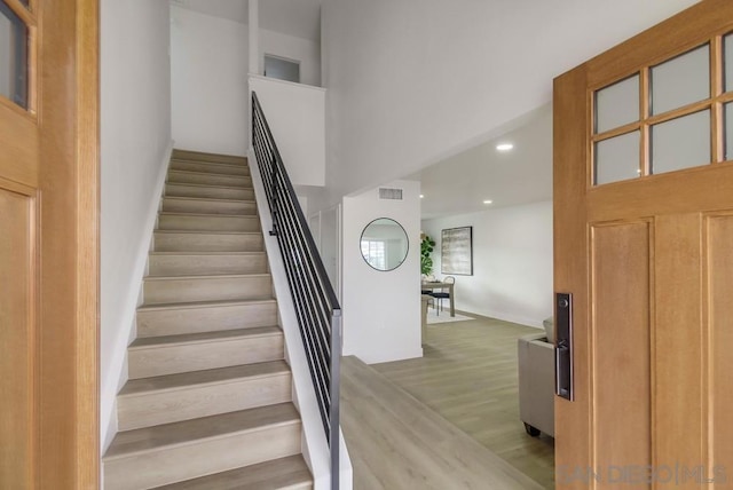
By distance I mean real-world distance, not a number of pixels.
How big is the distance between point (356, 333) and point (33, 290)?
12.3ft

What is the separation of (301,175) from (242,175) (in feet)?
2.84

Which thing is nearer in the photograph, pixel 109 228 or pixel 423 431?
pixel 109 228

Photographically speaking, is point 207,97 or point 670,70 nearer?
point 670,70

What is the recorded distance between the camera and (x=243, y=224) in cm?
307

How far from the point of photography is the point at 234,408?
1822 millimetres

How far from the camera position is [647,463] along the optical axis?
120 cm

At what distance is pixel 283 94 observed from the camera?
14.9 ft

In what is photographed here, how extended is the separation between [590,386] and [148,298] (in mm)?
2506

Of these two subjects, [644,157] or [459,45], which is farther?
[459,45]

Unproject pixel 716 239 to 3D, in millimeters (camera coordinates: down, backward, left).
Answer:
(-16, -1038, -1058)

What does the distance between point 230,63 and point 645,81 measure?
18.4ft

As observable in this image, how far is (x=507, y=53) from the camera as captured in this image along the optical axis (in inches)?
70.5

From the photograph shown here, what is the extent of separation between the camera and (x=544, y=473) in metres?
2.19

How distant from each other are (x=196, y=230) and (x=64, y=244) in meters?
1.96

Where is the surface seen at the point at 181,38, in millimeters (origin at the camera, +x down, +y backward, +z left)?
(-3026, -5023, 2707)

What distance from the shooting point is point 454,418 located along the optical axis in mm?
2936

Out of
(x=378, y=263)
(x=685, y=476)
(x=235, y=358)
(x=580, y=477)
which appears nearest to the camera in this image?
(x=685, y=476)

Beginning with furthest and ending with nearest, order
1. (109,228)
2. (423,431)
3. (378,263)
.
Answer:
(378,263) → (423,431) → (109,228)

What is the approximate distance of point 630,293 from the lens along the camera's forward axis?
1256mm

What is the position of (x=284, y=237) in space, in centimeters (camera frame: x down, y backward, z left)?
(-5, -252, 60)

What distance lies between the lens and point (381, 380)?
346 cm

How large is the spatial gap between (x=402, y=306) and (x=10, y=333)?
416 centimetres
